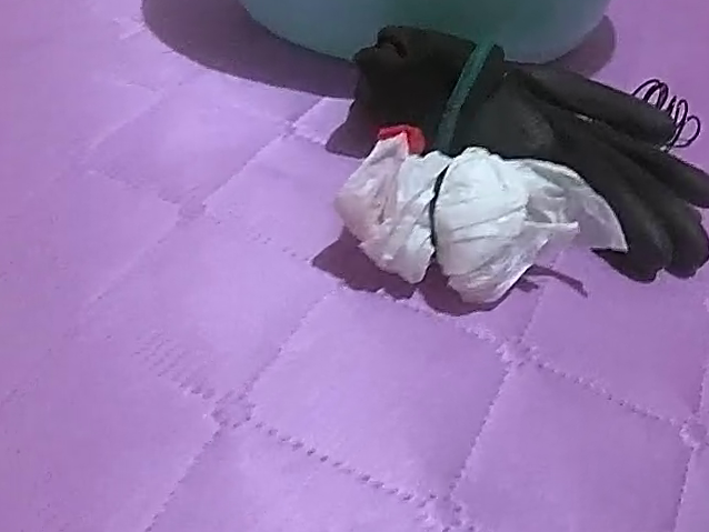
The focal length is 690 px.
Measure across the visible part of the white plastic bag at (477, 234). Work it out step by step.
Real size ≈ 4.3 cm
Endpoints: (464, 300), (493, 155)
Size in pixels = √((493 − 464)² + (300 − 155)²) = 148 px
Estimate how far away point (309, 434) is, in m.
0.173
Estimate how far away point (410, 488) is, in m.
0.165
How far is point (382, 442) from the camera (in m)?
0.172
